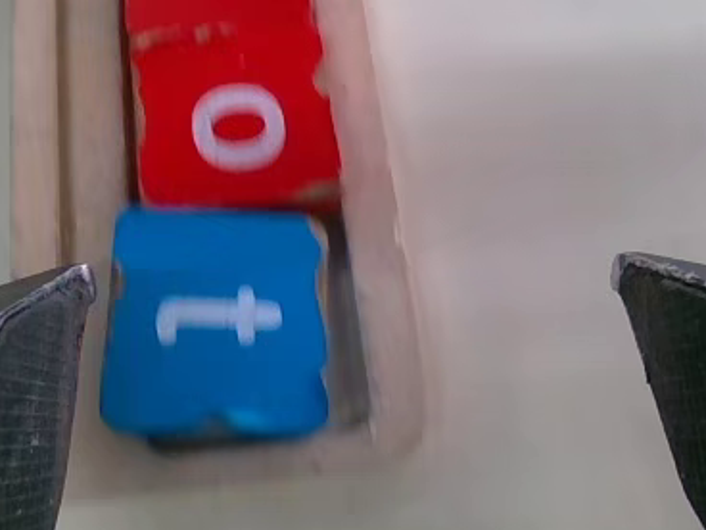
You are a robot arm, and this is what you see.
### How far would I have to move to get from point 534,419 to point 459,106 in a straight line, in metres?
0.055

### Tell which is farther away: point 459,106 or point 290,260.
point 459,106

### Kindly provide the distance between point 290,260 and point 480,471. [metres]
0.042

